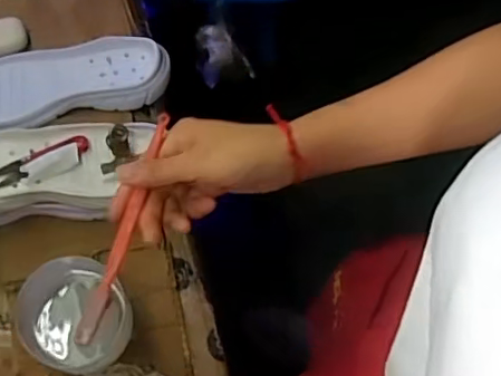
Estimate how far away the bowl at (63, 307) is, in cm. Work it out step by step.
Edge pixels: (15, 315), (133, 315)
Real size ≈ 10.9 cm
Size in pixels = 133 - 15 = 118 px
Focal length ≈ 640 px
Depth = focal length × real size / size in pixels = 640 × 10.9 / 118 = 59.1 cm
